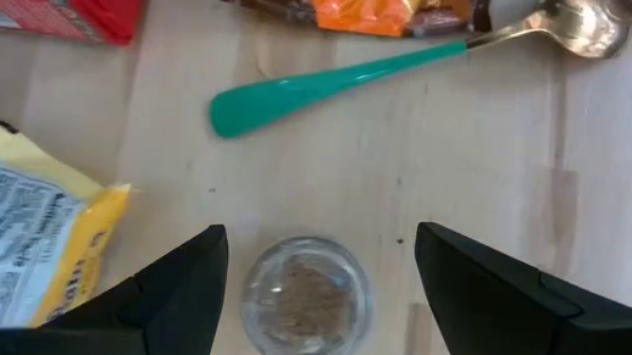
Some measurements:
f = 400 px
[INFO] measured depth of point (x=133, y=59) (cm): 17
[INFO] estimated depth of point (x=502, y=5) (cm): 18
[INFO] straight-line distance point (x=504, y=143) to point (x=165, y=236) (cm): 15
[INFO] which nearer point (x=452, y=60) or point (x=89, y=218): point (x=89, y=218)
[INFO] point (x=165, y=236) depth from viewpoint (cm): 16
[INFO] point (x=504, y=143) depth value (cm): 18
[INFO] distance between point (x=133, y=59) and point (x=89, y=218) (cm): 8
